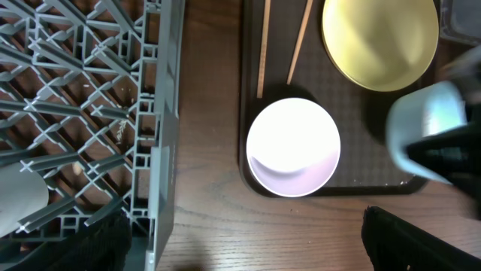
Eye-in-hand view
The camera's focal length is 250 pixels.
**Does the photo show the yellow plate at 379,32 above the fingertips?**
yes

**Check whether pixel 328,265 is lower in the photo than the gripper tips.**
yes

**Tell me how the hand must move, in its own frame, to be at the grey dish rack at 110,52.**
left: 12.6 centimeters, up: 4.2 centimeters and forward: 17.4 centimeters

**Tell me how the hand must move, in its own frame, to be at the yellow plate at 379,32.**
right: 20.5 centimeters, up: 5.2 centimeters and forward: 32.2 centimeters

